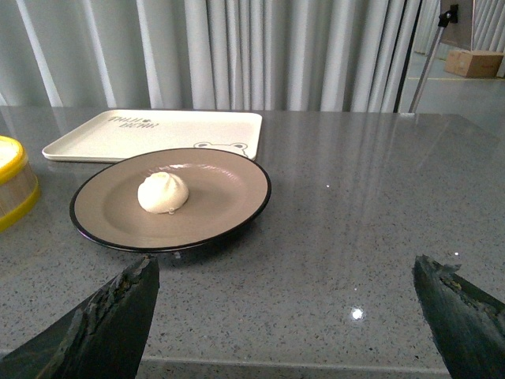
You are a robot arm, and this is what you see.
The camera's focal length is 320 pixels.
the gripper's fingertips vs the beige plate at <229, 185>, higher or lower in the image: lower
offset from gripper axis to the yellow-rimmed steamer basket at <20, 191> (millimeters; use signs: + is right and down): [-303, 125]
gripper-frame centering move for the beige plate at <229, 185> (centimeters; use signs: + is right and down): [-4.0, 12.7]
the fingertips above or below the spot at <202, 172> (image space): below
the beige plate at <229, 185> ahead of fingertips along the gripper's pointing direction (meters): 0.284
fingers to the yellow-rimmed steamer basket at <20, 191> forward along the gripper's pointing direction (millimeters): 264
